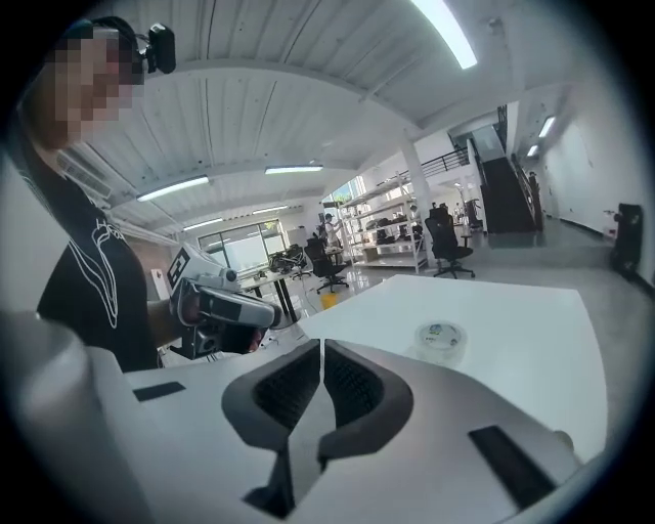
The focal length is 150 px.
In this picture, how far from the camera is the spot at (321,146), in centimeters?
around 259.5 centimeters
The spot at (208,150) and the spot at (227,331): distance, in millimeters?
around 2783 millimeters
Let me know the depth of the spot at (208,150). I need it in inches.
around 65.0 inches
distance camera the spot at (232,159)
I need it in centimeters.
around 208.9 centimeters
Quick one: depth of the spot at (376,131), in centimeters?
around 233.3 centimeters
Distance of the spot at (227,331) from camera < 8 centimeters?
no
